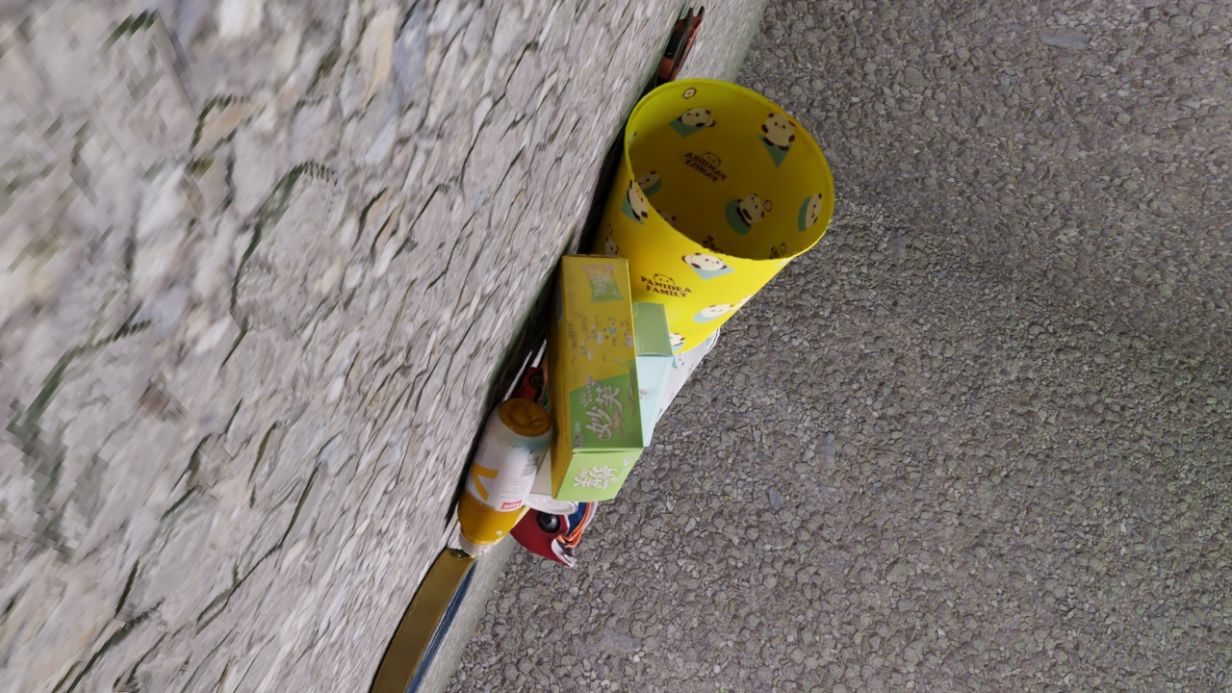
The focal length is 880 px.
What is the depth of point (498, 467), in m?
0.877
